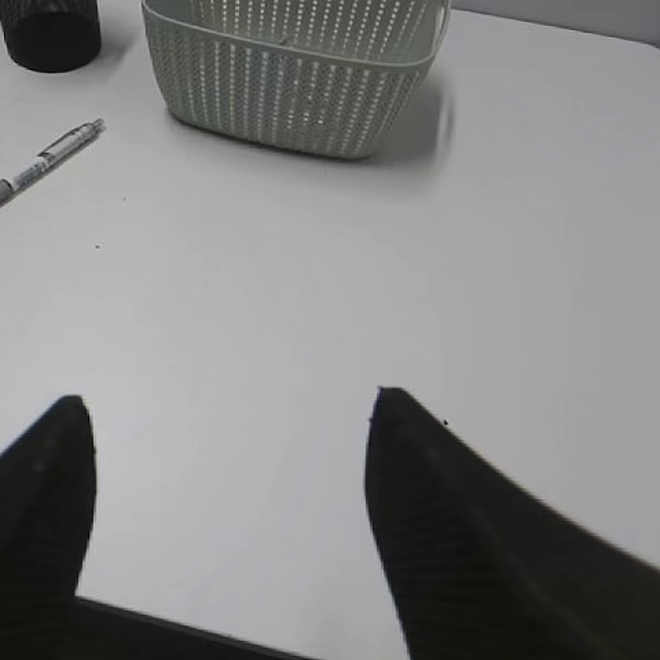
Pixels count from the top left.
Going 17cm along the direction the fingers point: short of the basket at x=294, y=70 still? Answer yes or no.
yes

From the gripper's perspective, how far above or below its aim is the basket at x=294, y=70?
Shift 3.1cm up to line up.

Operator check: the basket at x=294, y=70 left or right of TCP?
Right, as far as I can tell.

